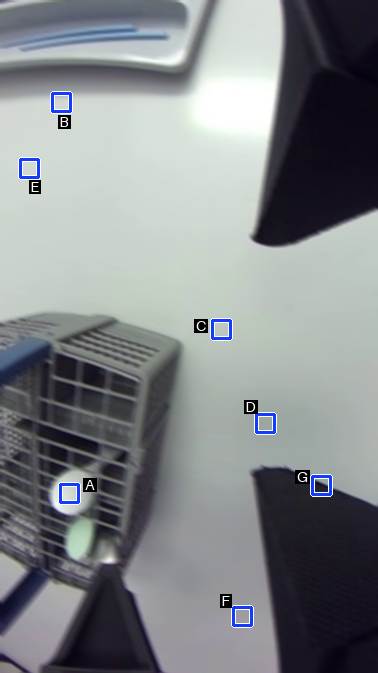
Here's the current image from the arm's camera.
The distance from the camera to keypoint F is 37.8 centimeters.
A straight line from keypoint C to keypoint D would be 9.6 centimeters long.
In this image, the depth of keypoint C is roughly 31.4 centimeters.
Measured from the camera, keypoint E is 31.7 centimeters away.
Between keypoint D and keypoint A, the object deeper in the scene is keypoint D.
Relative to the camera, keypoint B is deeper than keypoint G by 19.7 centimeters.
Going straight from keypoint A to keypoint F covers 35.6 centimeters.
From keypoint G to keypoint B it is 38.6 centimeters.
